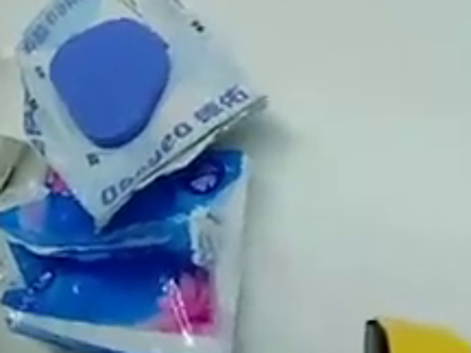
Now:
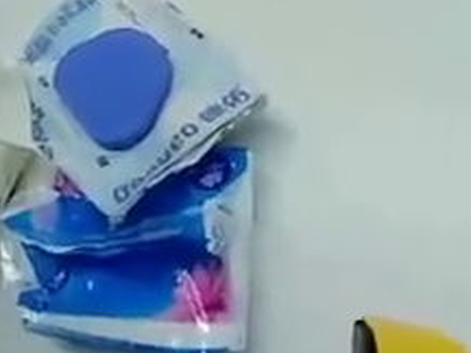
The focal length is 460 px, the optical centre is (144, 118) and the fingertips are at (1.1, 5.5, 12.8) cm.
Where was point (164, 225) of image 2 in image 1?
[150, 232]
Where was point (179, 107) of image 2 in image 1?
[174, 105]
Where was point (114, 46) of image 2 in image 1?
[112, 37]
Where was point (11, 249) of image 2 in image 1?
out of view
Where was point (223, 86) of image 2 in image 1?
[221, 84]
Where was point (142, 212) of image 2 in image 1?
[129, 216]
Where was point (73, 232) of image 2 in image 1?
[60, 232]
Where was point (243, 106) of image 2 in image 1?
[241, 106]
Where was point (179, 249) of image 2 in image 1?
[165, 258]
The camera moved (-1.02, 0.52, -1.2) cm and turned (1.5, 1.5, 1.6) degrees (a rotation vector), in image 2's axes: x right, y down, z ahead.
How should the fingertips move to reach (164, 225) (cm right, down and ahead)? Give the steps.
In image 1: (150, 232)
Lens distortion: small
Without the rotation = (150, 232) rotated by (-1.5, -1.5, -1.6) degrees = (141, 245)
Parallax in x = 141 - 164 = -23 px
Pixels from centre = 141 - 144 = -3 px
Depth = (focal length × move right - pixels from centre × move ahead) / parallax = (460 × (-1.02) - (-3) × (-1.2)) / (-23) = (-469.2 - 3.6) / (-23) = -472.8 / (-23) = 20.6 cm
Right of the camera = (x - centre x) × depth / focal length = (164 - 144) × 20.6 / 460 = 0.9 cm
Down from the camera = (y - centre y) × depth / focal length = (225 - 118) × 20.6 / 460 = 4.8 cm
Offset = (right, down, depth) - fingertips = (0.9, 4.8, 20.6) - (1.1, 5.5, 12.8) = (-0.2, -0.7, 7.8) cm
Would the fingertips close on that exact spot? no
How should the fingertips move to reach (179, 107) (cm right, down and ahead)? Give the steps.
In image 1: (174, 105)
Lens distortion: small
Without the rotation = (174, 105) rotated by (-1.5, -1.5, -1.6) degrees = (162, 116)
Parallax in x = 162 - 179 = -17 px
Pixels from centre = 162 - 144 = 18 px
Depth = (focal length × move right - pixels from centre × move ahead) / parallax = (460 × (-1.02) - 18 × (-1.2)) / (-17) = (-469.2 - (-21.6)) / (-17) = -447.6 / (-17) = 26.3 cm
Right of the camera = (x - centre x) × depth / focal length = (179 - 144) × 26.3 / 460 = 2.0 cm
Down from the camera = (y - centre y) × depth / focal length = (107 - 118) × 26.3 / 460 = -0.6 cm
Offset = (right, down, depth) - fingertips = (2.0, -0.6, 26.3) - (1.1, 5.5, 12.8) = (0.9, -6.1, 13.5) cm
Would the fingertips close on that exact spot? no
